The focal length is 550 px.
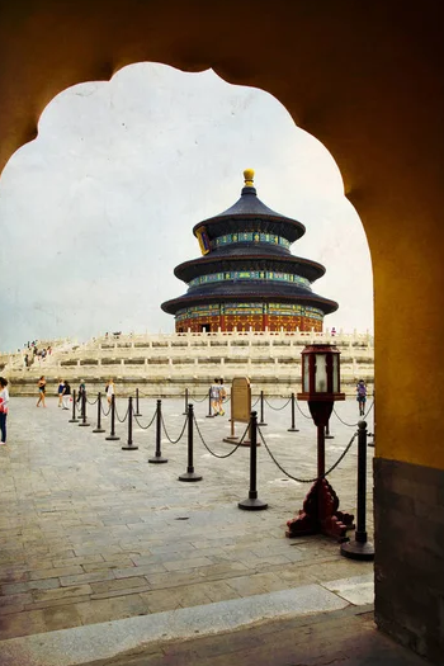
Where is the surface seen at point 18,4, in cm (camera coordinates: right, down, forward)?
(-81, -131, 225)

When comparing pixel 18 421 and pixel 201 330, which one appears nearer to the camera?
pixel 18 421

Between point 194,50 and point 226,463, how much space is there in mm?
7154

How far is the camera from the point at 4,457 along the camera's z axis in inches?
394

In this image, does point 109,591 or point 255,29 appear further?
point 109,591

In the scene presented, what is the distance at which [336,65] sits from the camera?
10.3 feet

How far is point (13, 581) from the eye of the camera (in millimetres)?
4179

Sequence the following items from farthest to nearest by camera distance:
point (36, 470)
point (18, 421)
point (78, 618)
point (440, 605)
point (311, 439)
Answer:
1. point (18, 421)
2. point (311, 439)
3. point (36, 470)
4. point (78, 618)
5. point (440, 605)

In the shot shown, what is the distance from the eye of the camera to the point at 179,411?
19066 mm

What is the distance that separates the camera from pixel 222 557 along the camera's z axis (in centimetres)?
463

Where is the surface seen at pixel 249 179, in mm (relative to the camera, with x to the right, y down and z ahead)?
(2481, -13860, 50219)

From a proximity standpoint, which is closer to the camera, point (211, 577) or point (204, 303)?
point (211, 577)

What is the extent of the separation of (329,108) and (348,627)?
10.3 feet

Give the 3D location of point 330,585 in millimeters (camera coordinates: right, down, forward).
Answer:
(789, 1836, 3927)

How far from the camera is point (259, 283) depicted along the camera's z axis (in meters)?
42.1

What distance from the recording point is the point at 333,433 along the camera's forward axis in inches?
515

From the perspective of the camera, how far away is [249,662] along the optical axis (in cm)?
284

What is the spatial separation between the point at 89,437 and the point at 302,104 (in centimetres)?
1092

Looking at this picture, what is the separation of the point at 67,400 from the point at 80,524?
775 inches

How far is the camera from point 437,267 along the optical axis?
2959 millimetres

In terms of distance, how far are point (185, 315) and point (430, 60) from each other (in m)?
42.1

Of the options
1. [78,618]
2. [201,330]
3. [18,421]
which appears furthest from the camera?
[201,330]

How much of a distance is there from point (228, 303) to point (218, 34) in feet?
127
